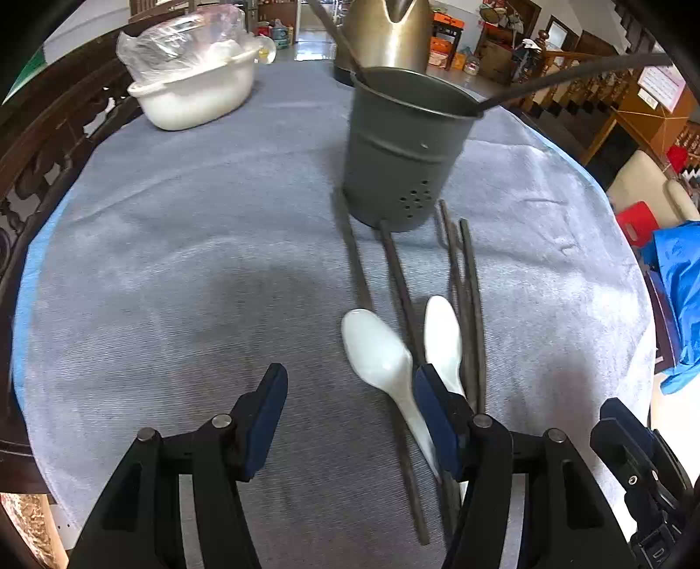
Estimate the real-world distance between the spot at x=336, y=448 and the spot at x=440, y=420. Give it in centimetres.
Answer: 6.6 centimetres
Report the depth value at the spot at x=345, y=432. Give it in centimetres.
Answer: 12.6 centimetres
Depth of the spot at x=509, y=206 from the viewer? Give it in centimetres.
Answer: 22.1 centimetres
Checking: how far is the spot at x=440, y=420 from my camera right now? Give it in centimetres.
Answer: 8.1 centimetres
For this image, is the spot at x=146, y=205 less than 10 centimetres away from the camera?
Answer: no
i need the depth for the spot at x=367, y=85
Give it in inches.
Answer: 4.5 inches
